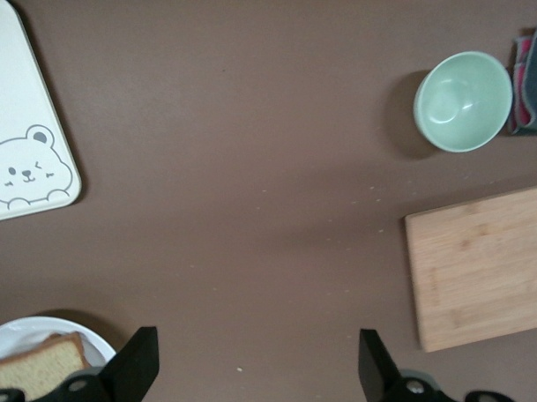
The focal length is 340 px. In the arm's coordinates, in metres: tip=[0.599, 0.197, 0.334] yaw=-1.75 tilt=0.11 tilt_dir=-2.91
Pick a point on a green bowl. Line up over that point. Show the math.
Green bowl: at (464, 101)
Going straight down, the gripper lands at: (263, 203)
Gap right in the picture ≈ 0.275 m
Gap up in the picture ≈ 0.140 m
Picture right, in the arm's axes = (cos(yaw), sin(yaw)) = (cos(-1.75), sin(-1.75)) = (-0.178, -0.984)
Picture up, in the arm's axes = (-sin(yaw), cos(yaw)) = (0.984, -0.178)
Move = gap right × picture right + gap up × picture up = 0.275 × (-0.178, -0.984) + 0.140 × (0.984, -0.178) = (0.089, -0.296) m
New position = tip + move = (0.599, 0.197) + (0.089, -0.296) = (0.688, -0.099) m
Length of the move = √(0.089² + (-0.296)²) = 0.309 m
Already lined up (within 0.02 m)? 0.309 ≥ 0.02, so no
